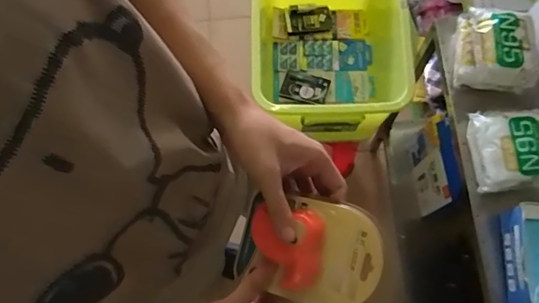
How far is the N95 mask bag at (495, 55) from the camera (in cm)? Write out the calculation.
Endpoints: (452, 60), (538, 60)
True span ≈ 15.7 cm
Span in the image = 538 − 452 = 86 px
Focal length ≈ 430 px
Distance = focal length × true span ÷ span in the image = 430 × 15.7 ÷ 86 = 78.5 cm
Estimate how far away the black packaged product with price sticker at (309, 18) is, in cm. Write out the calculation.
Endpoints: (285, 20), (334, 19)
True span ≈ 15.3 cm
Span in the image = √((334 − 285)² + (20 − 19)²) = 49 px
Distance = focal length × true span ÷ span in the image = 430 × 15.3 ÷ 49 = 134.3 cm
